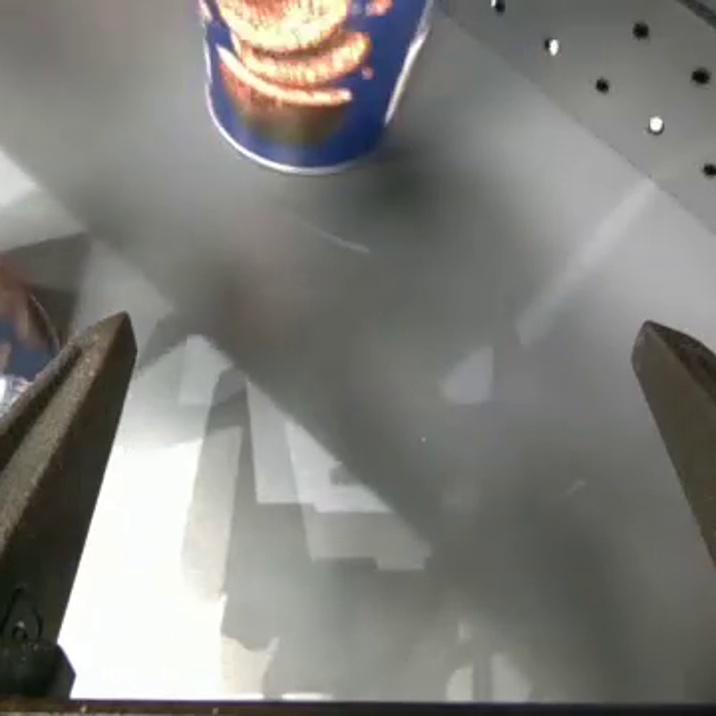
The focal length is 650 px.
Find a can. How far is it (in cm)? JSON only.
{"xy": [309, 58], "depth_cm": 19.1}
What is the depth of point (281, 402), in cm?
20.9
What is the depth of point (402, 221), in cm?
23.7
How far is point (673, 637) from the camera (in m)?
0.196
